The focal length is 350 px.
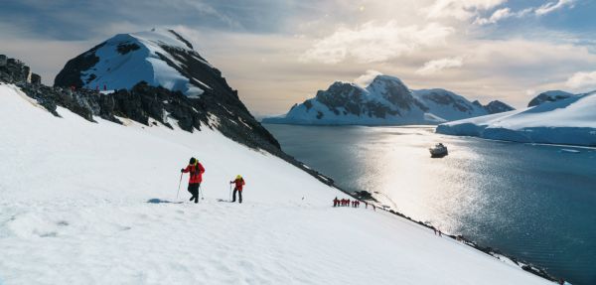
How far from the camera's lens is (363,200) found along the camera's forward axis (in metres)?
61.6

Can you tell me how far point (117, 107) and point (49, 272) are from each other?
46.5 metres

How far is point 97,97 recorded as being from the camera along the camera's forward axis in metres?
42.0

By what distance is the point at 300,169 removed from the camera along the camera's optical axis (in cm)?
6588

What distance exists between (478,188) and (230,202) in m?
70.6

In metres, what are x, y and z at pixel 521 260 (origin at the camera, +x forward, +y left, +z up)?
(39.88, -25.70, -13.62)

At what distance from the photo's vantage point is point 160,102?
196 feet

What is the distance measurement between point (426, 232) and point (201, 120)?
153ft

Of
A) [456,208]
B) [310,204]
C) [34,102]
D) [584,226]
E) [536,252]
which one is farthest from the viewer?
[456,208]

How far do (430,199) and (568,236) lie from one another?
24252 mm

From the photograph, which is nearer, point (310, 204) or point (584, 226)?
point (310, 204)

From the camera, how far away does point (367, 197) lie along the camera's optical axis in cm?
6569

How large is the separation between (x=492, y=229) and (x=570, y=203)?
80.7 feet

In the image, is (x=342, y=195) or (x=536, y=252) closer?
(x=536, y=252)

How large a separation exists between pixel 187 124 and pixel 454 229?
1773 inches

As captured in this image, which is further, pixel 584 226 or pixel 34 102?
pixel 584 226

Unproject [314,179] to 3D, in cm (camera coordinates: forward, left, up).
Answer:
(6059, -287, -644)

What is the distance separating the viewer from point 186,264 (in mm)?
9164

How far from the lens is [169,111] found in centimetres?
6050

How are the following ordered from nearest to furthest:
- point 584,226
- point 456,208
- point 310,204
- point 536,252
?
point 310,204
point 536,252
point 584,226
point 456,208

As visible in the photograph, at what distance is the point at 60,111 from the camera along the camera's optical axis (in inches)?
1145

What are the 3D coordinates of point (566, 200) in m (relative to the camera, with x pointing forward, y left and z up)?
(64.69, -50.24, -10.77)

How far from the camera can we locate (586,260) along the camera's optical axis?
39.9 m
